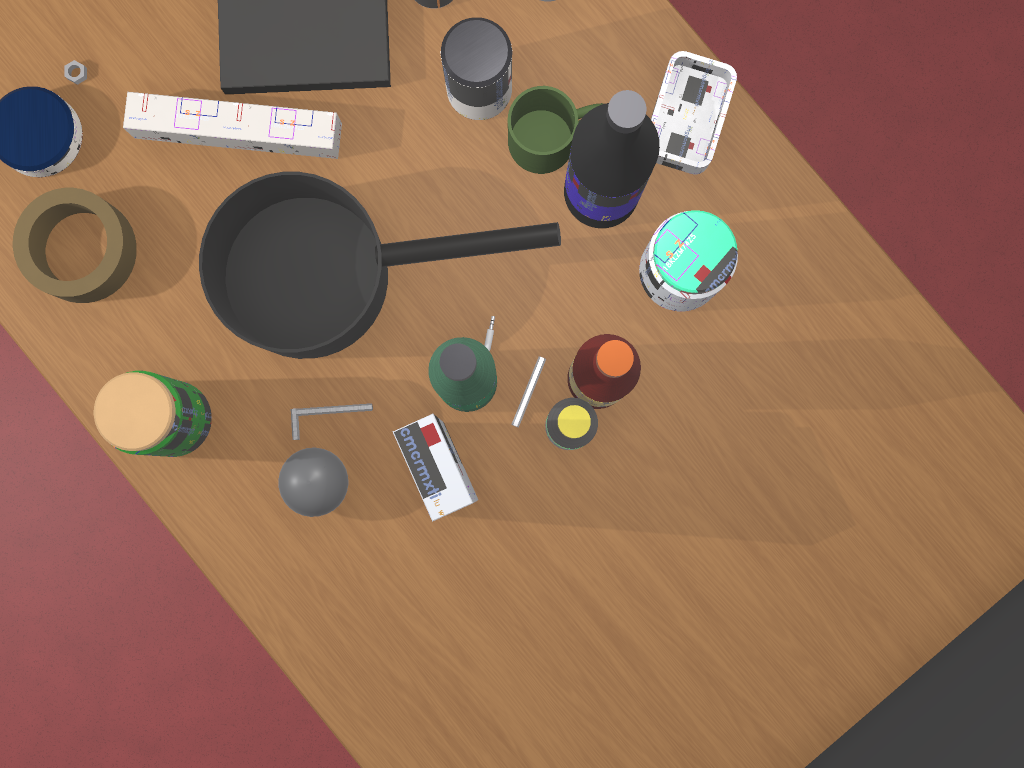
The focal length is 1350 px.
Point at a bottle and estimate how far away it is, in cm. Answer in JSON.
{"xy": [463, 374], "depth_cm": 110.8}
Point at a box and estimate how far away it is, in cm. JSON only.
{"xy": [435, 466], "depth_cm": 114.8}
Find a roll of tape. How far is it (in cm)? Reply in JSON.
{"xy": [40, 229], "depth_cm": 132.3}
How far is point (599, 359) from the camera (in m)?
1.109
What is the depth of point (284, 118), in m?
1.314
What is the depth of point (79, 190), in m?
1.304
